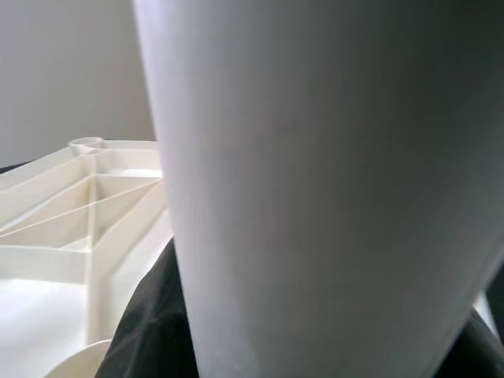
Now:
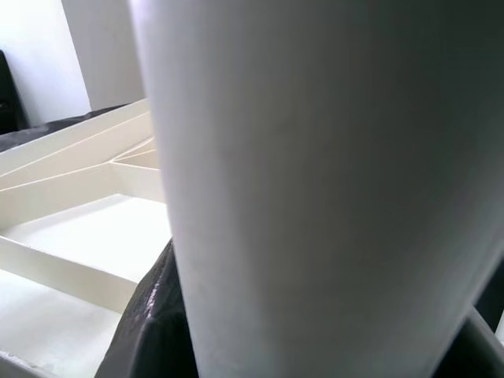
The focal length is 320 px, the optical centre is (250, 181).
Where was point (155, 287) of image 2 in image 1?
on the gripper
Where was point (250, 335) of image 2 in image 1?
out of view
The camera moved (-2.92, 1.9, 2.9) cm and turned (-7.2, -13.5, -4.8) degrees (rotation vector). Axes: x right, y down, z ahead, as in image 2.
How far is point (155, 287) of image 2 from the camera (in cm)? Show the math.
In image 1: it moves with the camera, so can't triangulate
Estimated depth: about 6.3 cm
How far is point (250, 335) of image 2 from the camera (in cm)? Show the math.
In image 1: out of view, so can't triangulate
Estimated depth: about 5.9 cm
